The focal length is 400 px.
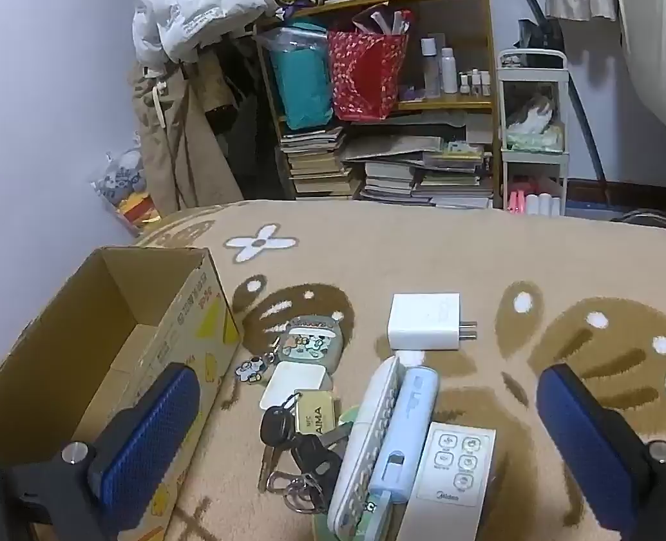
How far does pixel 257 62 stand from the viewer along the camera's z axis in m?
1.232

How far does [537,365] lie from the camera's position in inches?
11.64

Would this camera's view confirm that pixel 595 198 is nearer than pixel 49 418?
No

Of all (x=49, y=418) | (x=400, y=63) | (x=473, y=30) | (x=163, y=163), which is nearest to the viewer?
(x=49, y=418)

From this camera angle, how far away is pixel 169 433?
0.285ft

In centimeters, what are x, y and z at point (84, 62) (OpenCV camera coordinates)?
(-90.7, -71.4, 106.8)

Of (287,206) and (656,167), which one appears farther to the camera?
(656,167)

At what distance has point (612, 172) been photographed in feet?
3.689

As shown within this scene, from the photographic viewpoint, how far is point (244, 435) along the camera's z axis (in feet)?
1.000

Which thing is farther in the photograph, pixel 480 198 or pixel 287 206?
pixel 480 198

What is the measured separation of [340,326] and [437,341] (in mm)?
99

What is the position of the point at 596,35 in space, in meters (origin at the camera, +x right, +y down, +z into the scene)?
(0.819, -0.739, 0.885)

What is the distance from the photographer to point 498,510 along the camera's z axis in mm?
211

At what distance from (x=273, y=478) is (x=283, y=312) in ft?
0.605

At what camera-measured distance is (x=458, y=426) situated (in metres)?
0.263

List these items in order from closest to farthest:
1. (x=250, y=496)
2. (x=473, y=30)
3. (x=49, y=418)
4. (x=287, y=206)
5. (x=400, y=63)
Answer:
(x=250, y=496)
(x=49, y=418)
(x=287, y=206)
(x=400, y=63)
(x=473, y=30)

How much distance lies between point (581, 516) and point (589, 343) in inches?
6.30

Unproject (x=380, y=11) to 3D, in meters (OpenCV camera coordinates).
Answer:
(0.108, -0.658, 0.852)

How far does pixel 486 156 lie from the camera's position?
1.087m

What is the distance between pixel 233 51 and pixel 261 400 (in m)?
1.242

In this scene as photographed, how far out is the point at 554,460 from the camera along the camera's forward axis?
0.226m

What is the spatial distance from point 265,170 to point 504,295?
1.147 meters

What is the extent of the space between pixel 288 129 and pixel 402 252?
87.8 cm
